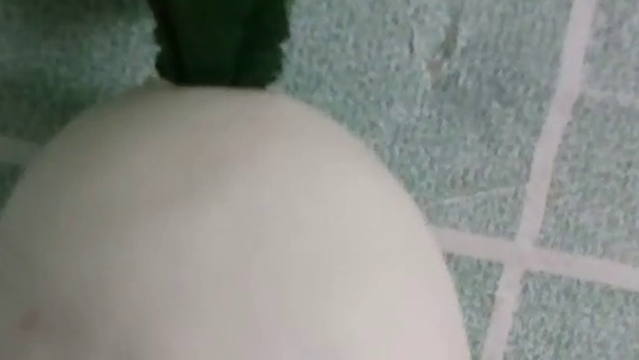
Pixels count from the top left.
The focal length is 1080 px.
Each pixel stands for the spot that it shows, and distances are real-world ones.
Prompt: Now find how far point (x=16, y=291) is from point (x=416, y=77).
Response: 62 mm.

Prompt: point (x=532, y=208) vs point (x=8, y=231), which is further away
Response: Point (x=532, y=208).

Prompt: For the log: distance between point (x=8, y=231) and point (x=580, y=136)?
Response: 75 mm.

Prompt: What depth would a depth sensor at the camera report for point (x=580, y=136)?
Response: 143 mm.

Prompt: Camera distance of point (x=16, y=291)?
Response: 97 mm.

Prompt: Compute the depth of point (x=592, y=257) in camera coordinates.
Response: 145 mm.

